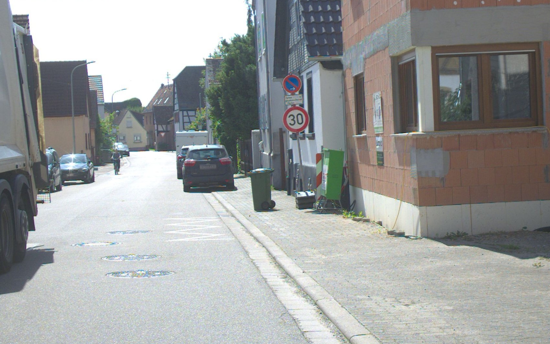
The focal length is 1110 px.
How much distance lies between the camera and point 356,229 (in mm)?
18754

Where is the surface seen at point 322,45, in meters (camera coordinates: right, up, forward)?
(1.03, 2.74, 24.17)

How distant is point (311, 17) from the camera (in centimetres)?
2718

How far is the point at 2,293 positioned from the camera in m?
11.9

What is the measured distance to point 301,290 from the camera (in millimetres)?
11944

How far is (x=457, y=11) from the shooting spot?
51.7 feet

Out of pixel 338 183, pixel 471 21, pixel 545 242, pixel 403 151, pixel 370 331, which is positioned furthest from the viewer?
pixel 338 183

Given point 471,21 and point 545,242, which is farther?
point 471,21

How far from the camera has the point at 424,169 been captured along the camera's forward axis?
1581 centimetres

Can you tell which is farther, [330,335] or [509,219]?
[509,219]

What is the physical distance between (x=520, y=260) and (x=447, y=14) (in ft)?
14.0

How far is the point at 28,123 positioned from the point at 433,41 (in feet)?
19.1

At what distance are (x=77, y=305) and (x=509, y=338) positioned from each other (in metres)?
4.41

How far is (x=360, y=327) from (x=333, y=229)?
995 centimetres

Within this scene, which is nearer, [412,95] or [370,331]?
[370,331]

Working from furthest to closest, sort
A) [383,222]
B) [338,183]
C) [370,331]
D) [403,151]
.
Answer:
[338,183] > [383,222] > [403,151] > [370,331]

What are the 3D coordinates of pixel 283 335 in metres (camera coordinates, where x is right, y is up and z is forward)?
(0.07, -1.33, 9.11)

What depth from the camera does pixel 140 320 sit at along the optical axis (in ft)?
32.5

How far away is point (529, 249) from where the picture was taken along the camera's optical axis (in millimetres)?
14133

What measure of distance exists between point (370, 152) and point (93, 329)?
12454 mm

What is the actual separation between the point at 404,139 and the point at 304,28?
11158 mm

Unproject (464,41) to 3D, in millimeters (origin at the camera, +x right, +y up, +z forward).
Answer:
(2692, 1835, 15754)

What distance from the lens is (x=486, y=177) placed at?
15.8m
